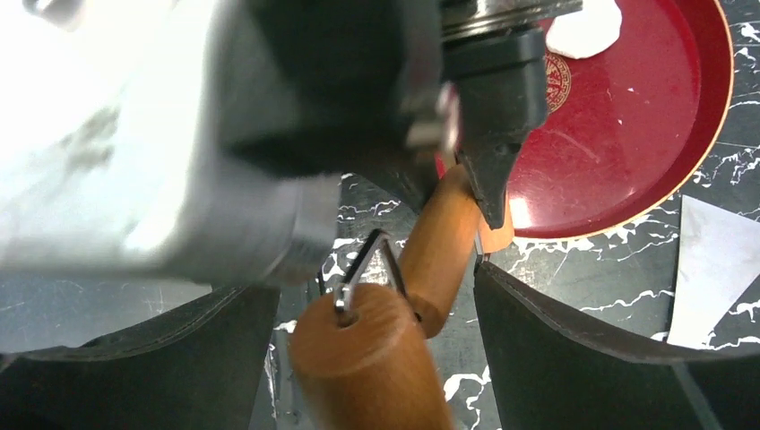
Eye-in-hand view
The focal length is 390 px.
Query: After a horizontal flip (left swapped with right), which half of the image would the part of the red plate at (618,148) be in, left or right? Format: JSON
Result: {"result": "left"}
Query: Nudging the red plate at (618,148) so it sits nearer the image's vertical centre line means moving it which way, left or right? Format: JSON
Result: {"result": "left"}
Query: If the wooden roller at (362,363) and the handle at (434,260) were lined up directly in front of the lens without changing how far each is from it, which would be at least partly hidden, the wooden roller or the handle? Format: JSON
Result: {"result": "the handle"}
